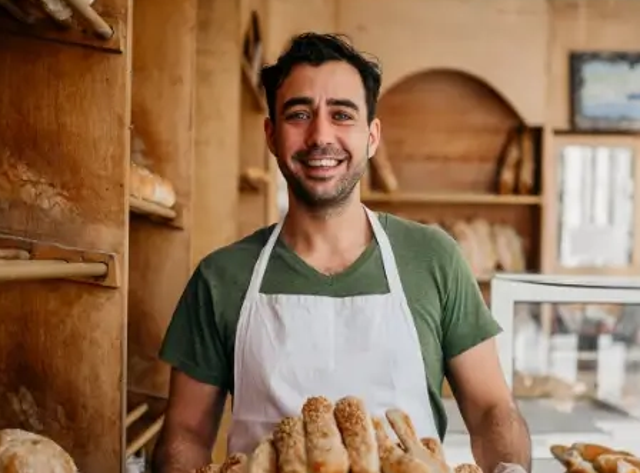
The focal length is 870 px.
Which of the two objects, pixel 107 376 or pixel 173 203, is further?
pixel 173 203

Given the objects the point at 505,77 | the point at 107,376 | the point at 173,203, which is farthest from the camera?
the point at 505,77

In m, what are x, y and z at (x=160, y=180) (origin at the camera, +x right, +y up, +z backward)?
(-0.38, 0.13, -2.11)

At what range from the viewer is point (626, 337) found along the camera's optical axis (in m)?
4.03

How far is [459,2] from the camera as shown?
4.03 meters

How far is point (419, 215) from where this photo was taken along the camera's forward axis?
4.23 meters

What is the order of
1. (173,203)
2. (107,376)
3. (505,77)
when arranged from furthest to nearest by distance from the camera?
(505,77), (173,203), (107,376)

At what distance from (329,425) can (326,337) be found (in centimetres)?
52

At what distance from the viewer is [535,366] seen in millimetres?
4009

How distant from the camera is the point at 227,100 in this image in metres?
2.87

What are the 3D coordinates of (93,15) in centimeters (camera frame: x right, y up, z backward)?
(-37, 36, -144)

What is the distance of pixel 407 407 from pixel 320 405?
458 millimetres

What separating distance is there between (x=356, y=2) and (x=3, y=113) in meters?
2.65

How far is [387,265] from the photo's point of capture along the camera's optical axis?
1.77 metres

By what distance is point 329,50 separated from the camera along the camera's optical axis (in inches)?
71.5

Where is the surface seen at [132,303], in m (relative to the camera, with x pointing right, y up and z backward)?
(-0.51, -0.18, -2.38)

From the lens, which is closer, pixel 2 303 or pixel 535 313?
pixel 2 303

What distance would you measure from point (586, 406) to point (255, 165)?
1713 millimetres

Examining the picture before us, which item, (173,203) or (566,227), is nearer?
(173,203)

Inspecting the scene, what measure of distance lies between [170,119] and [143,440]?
84cm

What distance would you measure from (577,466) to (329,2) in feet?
9.04

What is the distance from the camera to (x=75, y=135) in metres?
1.60

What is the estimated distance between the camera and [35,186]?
1608 millimetres
